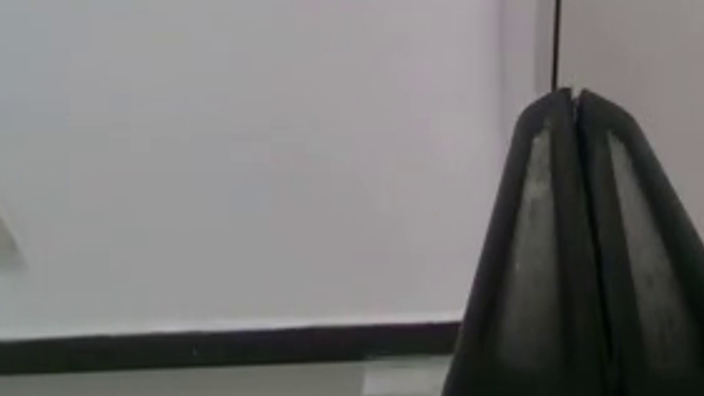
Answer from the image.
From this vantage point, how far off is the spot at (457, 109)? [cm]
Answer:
82.3cm or so.
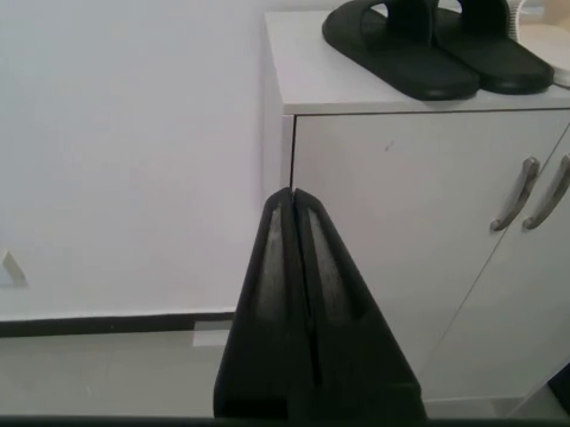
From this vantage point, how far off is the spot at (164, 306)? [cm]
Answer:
97.9cm or so.
